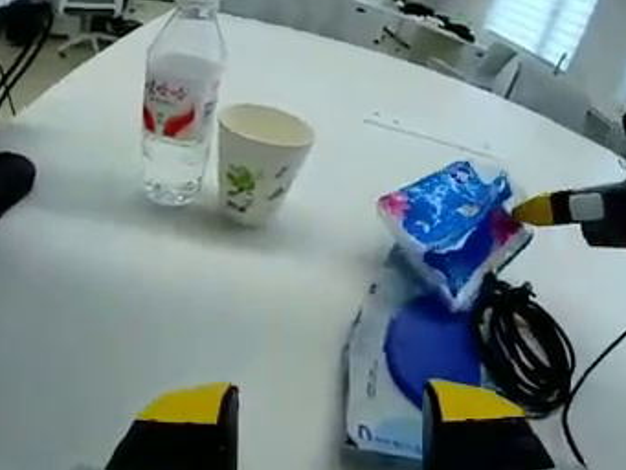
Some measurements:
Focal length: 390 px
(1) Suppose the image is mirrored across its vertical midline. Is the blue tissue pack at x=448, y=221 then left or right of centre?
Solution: left
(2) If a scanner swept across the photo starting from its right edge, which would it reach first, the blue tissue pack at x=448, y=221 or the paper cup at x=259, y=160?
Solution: the blue tissue pack
